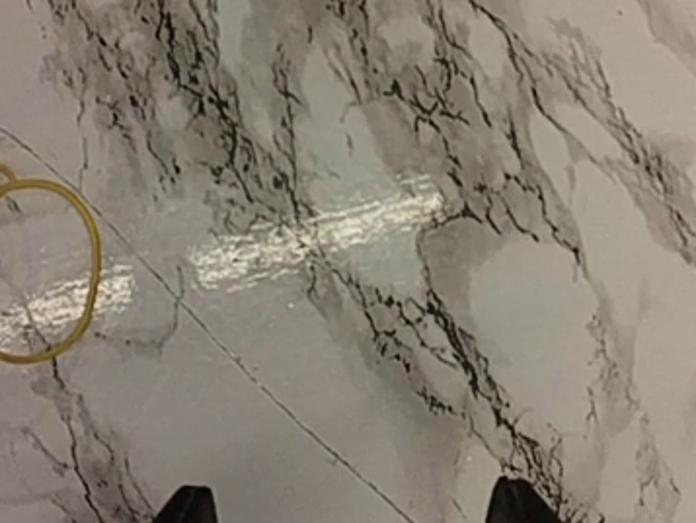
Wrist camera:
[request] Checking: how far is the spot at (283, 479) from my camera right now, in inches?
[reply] 6.9 in, roughly.
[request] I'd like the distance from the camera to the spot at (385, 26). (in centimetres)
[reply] Roughly 18.9 cm from the viewpoint.
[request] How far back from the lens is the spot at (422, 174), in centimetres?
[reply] 19.0 cm.
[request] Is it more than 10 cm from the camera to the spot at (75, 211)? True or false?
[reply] True
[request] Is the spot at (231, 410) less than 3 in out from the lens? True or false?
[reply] False
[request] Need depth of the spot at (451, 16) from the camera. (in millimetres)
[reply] 196 mm from the camera.
